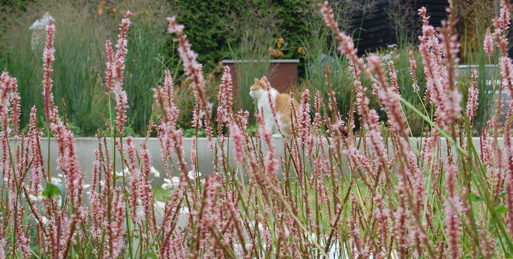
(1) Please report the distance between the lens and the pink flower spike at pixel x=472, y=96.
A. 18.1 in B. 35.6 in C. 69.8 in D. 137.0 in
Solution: C.
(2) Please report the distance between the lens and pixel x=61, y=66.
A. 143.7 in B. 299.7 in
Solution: A.
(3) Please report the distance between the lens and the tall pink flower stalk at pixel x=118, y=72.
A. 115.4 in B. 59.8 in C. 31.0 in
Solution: B.
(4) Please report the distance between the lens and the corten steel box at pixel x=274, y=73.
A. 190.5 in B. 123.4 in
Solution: A.
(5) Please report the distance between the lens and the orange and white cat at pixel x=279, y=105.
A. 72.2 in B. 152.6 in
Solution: B.
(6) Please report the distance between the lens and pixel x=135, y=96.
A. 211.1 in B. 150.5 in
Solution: B.
